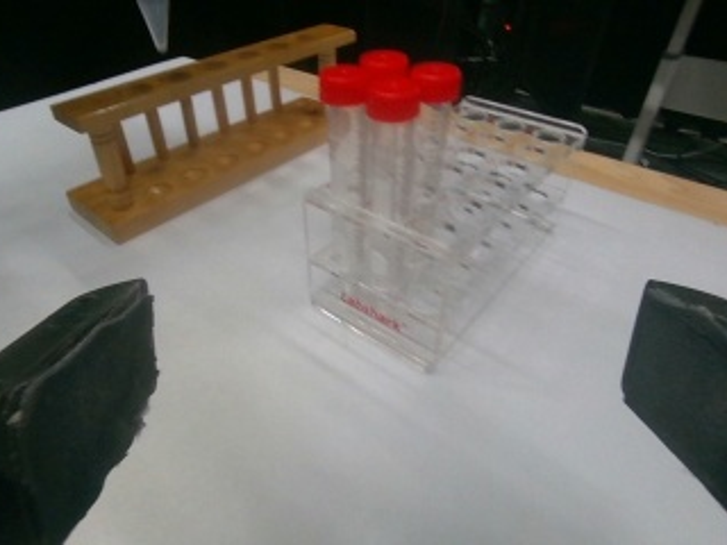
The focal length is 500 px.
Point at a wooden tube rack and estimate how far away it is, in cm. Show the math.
Location: (146, 189)
Opposite edges: (194, 61), (233, 187)
Size in the image = √((233 − 194)² + (187 − 61)²) = 132 px
Actual size ≈ 9.0 cm
Distance from the camera = focal length × actual size ÷ size in the image = 500 × 9.0 ÷ 132 = 34.1 cm
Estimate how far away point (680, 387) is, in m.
0.078
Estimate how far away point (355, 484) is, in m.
0.198
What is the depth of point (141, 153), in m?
0.424
